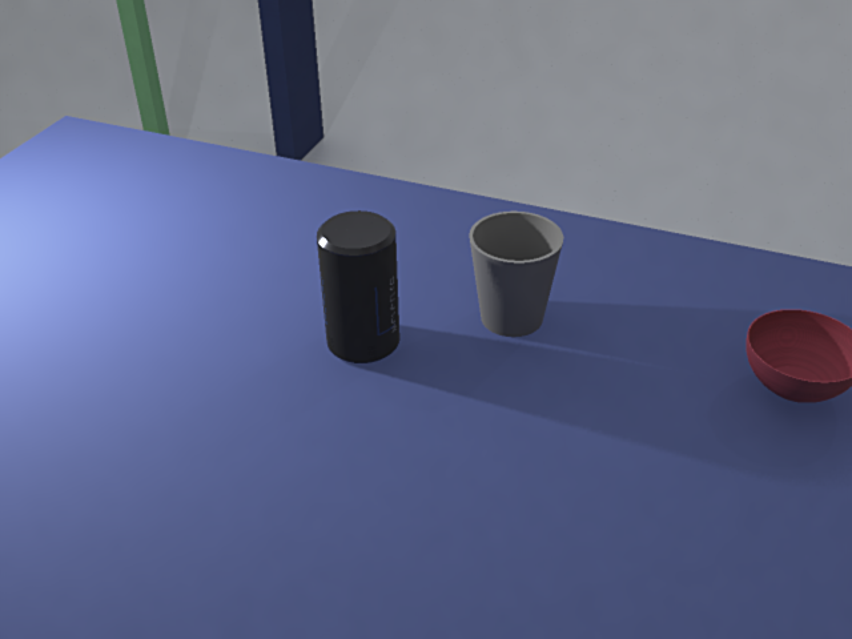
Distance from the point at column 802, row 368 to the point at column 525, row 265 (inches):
10
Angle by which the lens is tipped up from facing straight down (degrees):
52
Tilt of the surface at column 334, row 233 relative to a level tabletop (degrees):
0
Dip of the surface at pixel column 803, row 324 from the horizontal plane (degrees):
76
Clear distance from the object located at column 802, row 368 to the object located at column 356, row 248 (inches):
12
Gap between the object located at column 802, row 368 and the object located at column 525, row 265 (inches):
7
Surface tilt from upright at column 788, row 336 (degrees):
30
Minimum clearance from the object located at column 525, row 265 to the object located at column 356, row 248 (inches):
3
